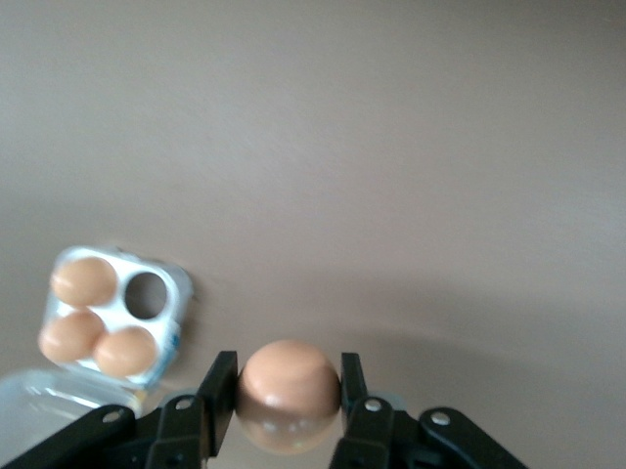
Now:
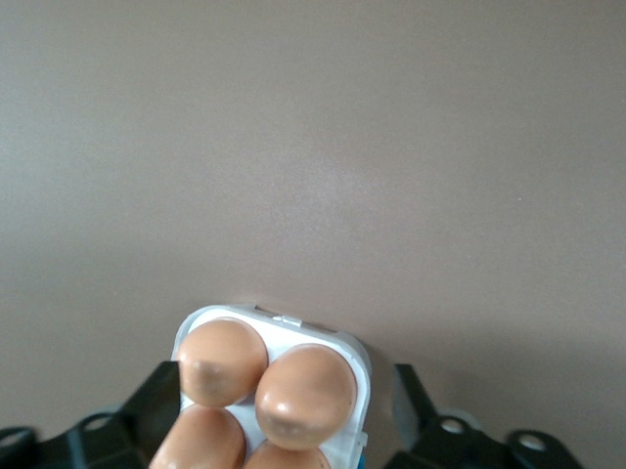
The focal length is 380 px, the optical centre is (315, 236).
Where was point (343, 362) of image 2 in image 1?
[162, 281]
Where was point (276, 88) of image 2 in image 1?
[129, 93]
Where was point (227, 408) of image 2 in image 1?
[89, 308]
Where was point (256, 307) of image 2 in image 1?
[118, 248]
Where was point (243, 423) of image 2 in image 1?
[101, 317]
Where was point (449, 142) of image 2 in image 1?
[241, 141]
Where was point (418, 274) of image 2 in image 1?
[220, 227]
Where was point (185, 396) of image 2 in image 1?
[61, 302]
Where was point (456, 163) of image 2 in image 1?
[245, 156]
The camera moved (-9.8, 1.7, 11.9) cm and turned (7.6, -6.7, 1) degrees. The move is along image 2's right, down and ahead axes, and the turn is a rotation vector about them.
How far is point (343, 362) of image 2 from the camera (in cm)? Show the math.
Match in image 1: (162, 281)
Lens distortion: small
With the camera's turn undone = (162, 281) rotated by (-7.6, 6.7, -1) degrees = (210, 333)
Parallax in x = 210 - 343 = -133 px
Pixels from centre = 210 - 315 = -105 px
Depth = (focal length * move right - pixels from centre * move ahead) / parallax = (380 * (-9.8) - (-105) * 11.9) / (-133) = (-3724 - (-1249.5)) / (-133) = -2474.5 / (-133) = 18.6 cm
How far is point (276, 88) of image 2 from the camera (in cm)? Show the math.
Match in image 1: (129, 93)
Lens distortion: small
With the camera's turn undone = (129, 93) rotated by (-7.6, 6.7, -1) degrees = (185, 156)
Parallax in x = 185 - 276 = -91 px
Pixels from centre = 185 - 315 = -130 px
Depth = (focal length * move right - pixels from centre * move ahead) / parallax = (380 * (-9.8) - (-130) * 11.9) / (-91) = (-3724 - (-1547)) / (-91) = -2177 / (-91) = 23.9 cm
